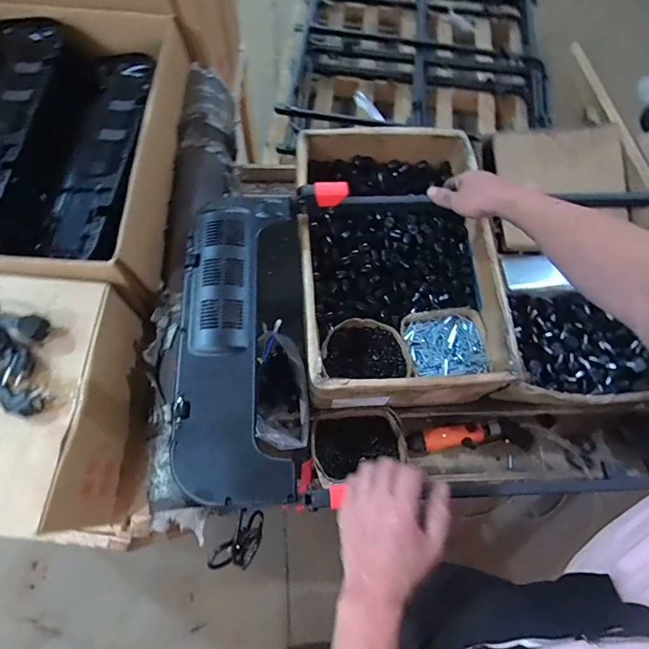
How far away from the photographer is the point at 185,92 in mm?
882

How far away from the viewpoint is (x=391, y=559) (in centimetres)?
42.1

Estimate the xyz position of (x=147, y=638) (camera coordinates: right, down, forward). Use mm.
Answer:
(-542, 958, 1320)

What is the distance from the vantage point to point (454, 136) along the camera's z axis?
873 mm

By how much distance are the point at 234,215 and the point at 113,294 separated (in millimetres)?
230

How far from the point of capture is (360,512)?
0.455m

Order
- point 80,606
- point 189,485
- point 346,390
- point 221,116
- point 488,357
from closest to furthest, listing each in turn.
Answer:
point 189,485, point 346,390, point 488,357, point 221,116, point 80,606

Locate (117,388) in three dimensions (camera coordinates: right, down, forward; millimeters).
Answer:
(-328, 102, 686)

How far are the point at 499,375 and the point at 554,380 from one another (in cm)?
22.6

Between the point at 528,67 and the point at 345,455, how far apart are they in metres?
2.321

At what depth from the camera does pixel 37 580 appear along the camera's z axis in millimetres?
1281

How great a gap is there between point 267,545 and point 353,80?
2.075 m

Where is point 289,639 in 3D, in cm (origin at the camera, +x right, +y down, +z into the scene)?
(-10.4, 92.8, 127.6)

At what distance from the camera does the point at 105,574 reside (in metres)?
1.315

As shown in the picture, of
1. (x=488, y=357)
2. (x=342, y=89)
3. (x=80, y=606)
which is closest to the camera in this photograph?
(x=488, y=357)

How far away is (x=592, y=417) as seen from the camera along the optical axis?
2.867 feet

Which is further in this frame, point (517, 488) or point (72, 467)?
point (517, 488)

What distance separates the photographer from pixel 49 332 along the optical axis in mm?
616

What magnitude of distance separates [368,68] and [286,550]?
215.6 centimetres

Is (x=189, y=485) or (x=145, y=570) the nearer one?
(x=189, y=485)

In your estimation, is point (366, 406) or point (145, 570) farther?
point (145, 570)

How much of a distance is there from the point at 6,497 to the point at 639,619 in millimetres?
659

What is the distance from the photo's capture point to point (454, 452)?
0.856 metres
